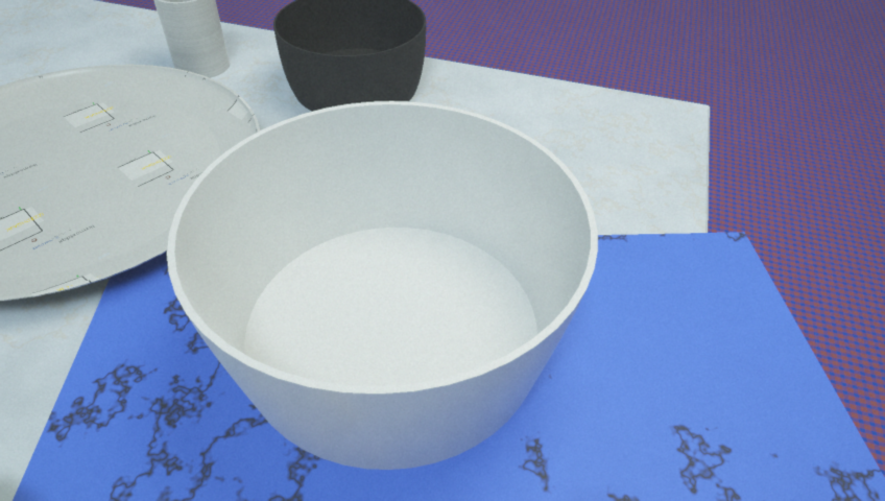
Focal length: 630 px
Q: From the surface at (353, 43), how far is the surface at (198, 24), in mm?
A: roughly 135 millimeters
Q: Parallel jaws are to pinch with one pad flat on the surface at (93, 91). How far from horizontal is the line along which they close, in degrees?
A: roughly 70 degrees
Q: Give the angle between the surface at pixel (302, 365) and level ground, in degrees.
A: roughly 0 degrees
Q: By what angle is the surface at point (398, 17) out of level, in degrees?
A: roughly 88 degrees
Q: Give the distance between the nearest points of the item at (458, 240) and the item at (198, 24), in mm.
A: roughly 234 millimeters
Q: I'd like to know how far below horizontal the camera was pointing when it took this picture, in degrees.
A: roughly 45 degrees
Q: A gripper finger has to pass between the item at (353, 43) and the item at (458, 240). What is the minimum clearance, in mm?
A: roughly 119 millimeters
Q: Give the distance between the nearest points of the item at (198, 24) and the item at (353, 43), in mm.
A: roughly 59 millimeters
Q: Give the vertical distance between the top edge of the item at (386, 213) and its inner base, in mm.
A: roughly 85 millimeters
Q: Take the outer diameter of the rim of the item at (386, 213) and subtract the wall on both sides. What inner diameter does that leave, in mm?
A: roughly 192 millimeters
